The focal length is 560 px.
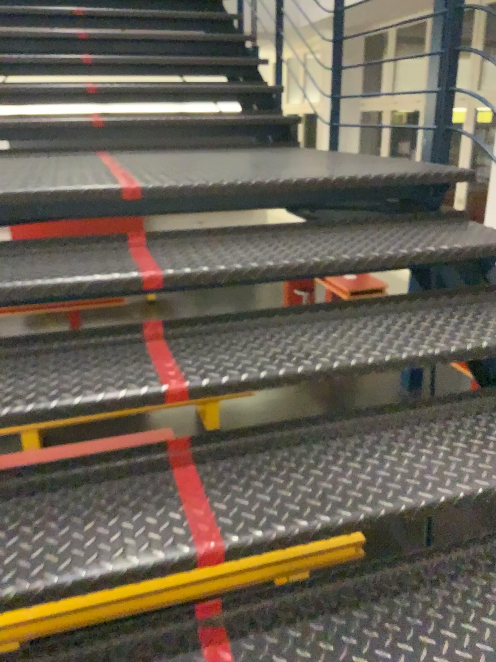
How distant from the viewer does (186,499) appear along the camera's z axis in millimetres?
1075

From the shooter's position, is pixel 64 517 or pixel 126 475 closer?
pixel 64 517

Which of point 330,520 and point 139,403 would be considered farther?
point 139,403

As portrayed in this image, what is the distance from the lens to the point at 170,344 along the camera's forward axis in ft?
4.48

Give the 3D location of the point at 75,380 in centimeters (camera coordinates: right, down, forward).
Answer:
(-37, 12, 121)

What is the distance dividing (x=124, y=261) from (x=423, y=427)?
0.88m

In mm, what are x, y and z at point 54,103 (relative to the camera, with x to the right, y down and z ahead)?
(-1112, -1270, 3211)

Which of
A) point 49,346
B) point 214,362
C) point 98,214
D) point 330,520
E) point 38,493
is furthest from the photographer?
point 98,214

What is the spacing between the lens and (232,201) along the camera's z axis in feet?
5.89

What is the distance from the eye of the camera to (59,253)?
5.07 ft

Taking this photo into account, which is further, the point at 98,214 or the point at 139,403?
the point at 98,214

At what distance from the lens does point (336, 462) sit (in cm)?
120

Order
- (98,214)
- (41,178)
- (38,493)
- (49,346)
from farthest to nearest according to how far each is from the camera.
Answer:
1. (41,178)
2. (98,214)
3. (49,346)
4. (38,493)

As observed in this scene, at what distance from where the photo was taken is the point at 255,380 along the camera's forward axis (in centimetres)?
123

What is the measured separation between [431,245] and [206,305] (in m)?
0.67

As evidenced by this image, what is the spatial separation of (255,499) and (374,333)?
0.56m

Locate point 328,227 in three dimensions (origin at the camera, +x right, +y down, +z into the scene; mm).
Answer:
(253, -299, 1733)

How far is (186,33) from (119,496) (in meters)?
3.47

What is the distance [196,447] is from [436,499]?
0.52 m

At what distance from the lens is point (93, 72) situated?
3441 millimetres

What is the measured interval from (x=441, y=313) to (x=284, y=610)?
2.96 feet

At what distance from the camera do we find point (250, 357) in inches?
51.8

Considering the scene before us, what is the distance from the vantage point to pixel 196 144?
299cm
